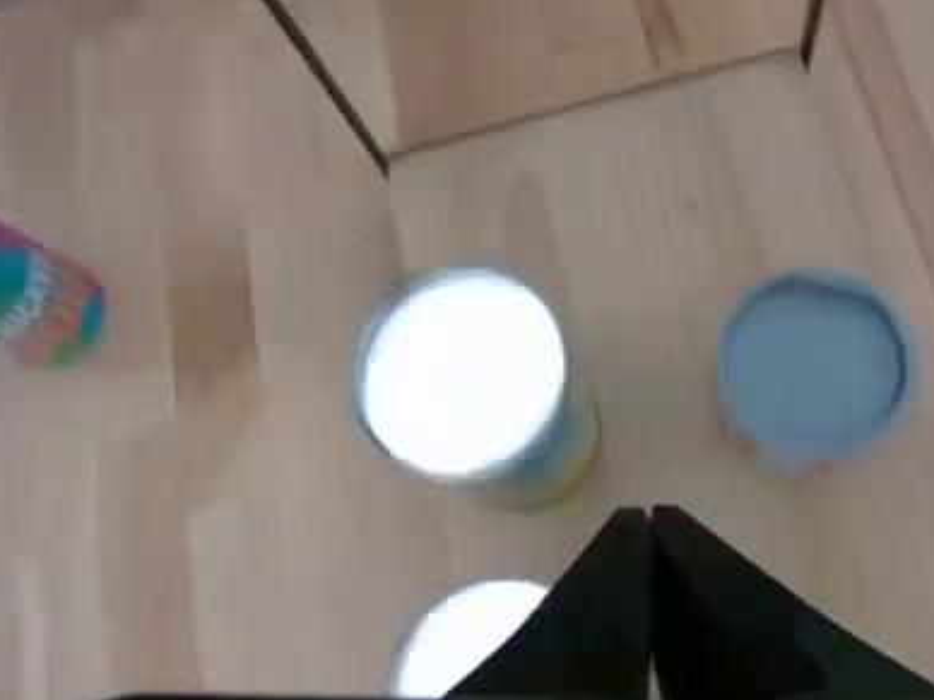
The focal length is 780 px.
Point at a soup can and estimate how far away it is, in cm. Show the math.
Pixel: (475, 402)
Opposite edges: (445, 483), (520, 283)
Size in pixels = √((520 − 445)² + (483 − 283)²) = 214 px
Actual size ≈ 6.5 cm
Depth = focal length × actual size ÷ size in pixels = 780 × 6.5 ÷ 214 = 23.7 cm
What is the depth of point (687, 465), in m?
0.31
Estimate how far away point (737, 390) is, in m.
0.26
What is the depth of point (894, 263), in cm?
36.9
